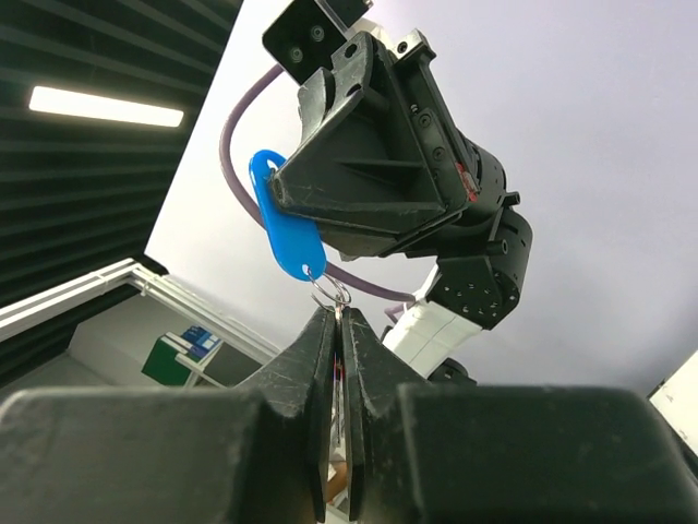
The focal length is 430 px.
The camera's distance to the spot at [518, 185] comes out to 698 mm.
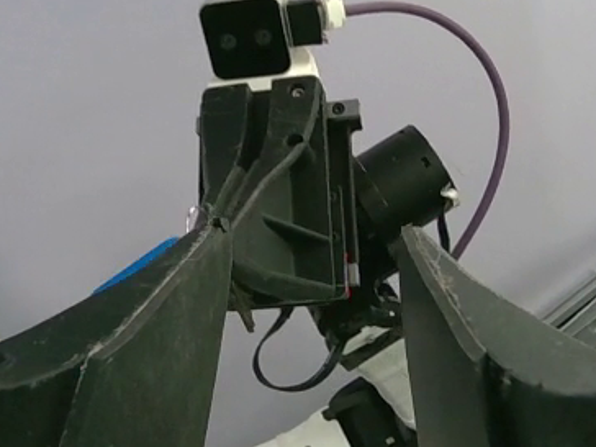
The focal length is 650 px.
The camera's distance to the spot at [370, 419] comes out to 599 mm.
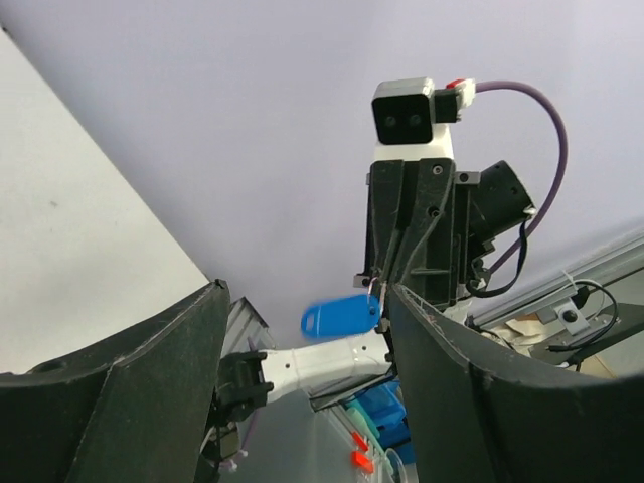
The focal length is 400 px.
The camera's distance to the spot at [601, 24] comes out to 609 mm.
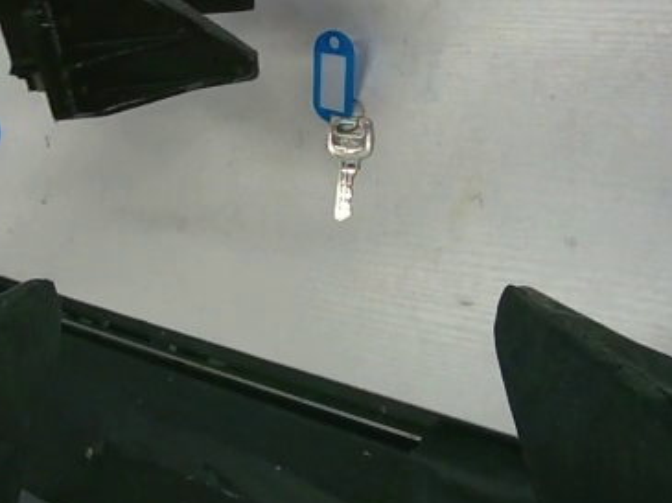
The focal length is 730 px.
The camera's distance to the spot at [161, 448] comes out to 466 mm.
